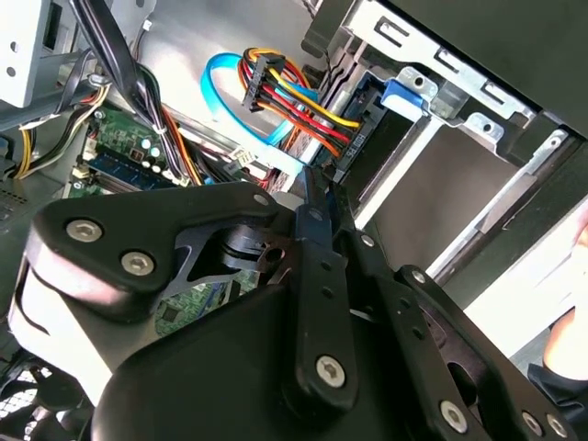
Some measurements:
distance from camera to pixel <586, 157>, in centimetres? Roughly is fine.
14 centimetres.
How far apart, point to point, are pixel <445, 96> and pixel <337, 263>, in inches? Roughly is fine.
4 inches.
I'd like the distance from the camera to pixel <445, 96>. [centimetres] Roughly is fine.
15 centimetres.
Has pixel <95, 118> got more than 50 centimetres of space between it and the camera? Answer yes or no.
No.
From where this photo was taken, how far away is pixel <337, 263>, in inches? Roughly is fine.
4 inches.
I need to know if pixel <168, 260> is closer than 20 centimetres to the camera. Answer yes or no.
Yes.
